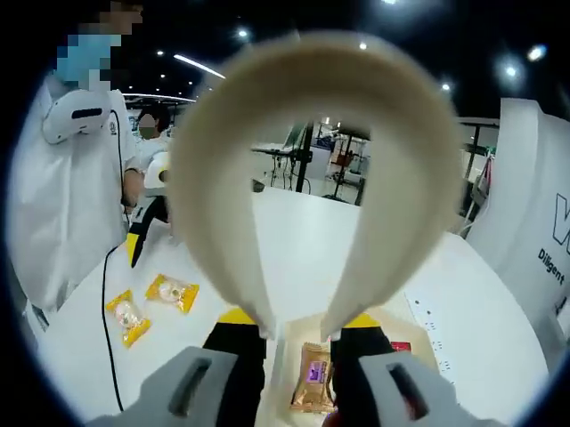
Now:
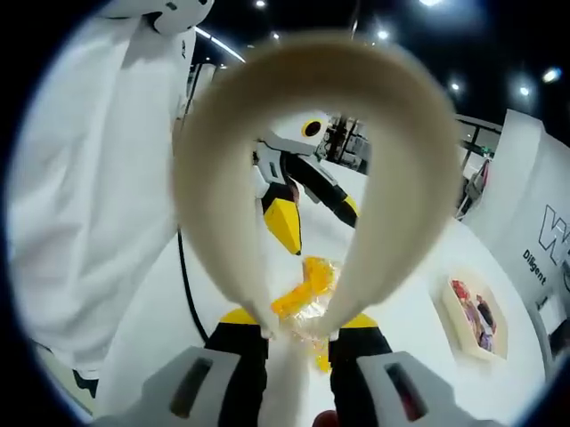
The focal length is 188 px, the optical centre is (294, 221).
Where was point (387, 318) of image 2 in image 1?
[196, 335]
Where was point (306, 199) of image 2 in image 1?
hidden
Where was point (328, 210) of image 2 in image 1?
hidden
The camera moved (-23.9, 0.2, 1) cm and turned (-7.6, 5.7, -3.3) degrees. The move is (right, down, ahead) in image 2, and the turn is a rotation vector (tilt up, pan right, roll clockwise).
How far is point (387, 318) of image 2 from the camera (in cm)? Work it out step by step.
In image 1: (196, 335)
Lens distortion: too large to triangulate
Depth by eye: about 16.3 cm
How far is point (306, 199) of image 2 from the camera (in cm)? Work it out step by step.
In image 1: hidden, so can't triangulate
Depth by eye: about 33.5 cm
